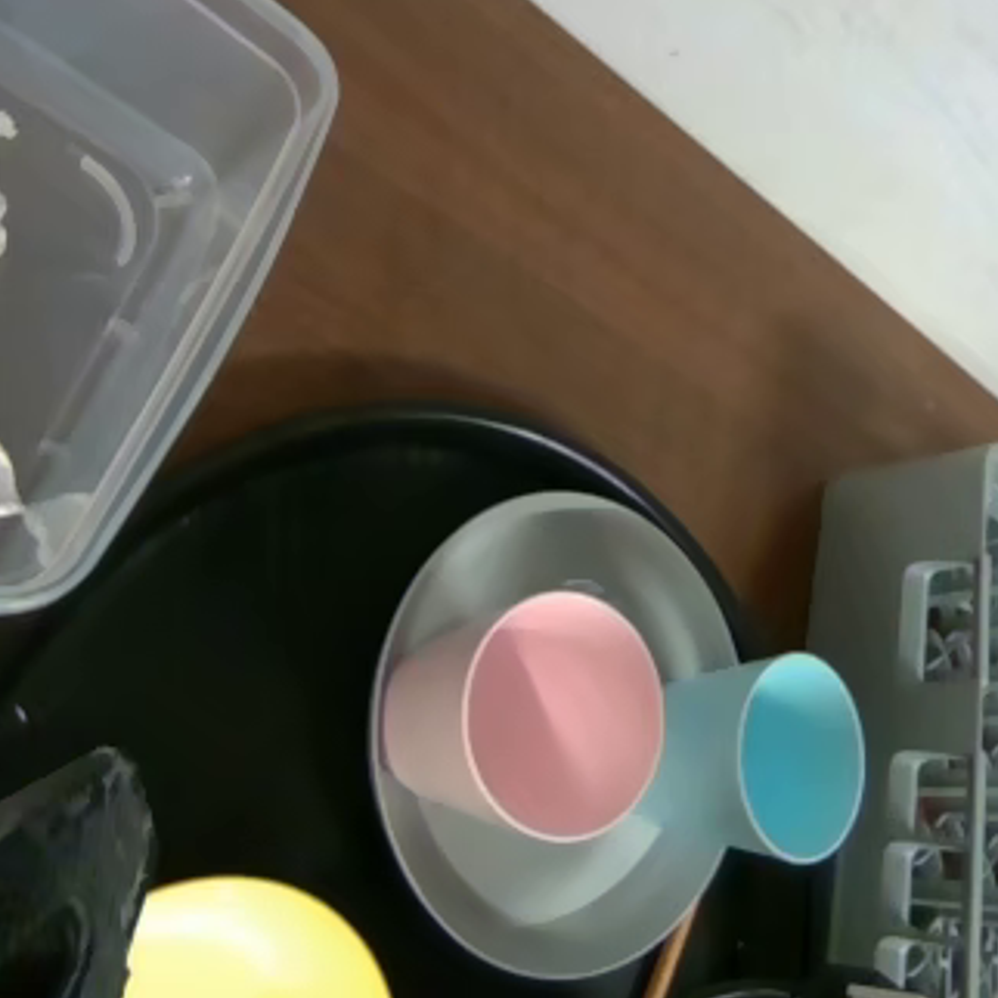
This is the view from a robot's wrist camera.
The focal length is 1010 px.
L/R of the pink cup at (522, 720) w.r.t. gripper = left
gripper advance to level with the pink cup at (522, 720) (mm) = 188
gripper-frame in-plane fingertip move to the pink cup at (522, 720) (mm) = left: 39 / down: 156
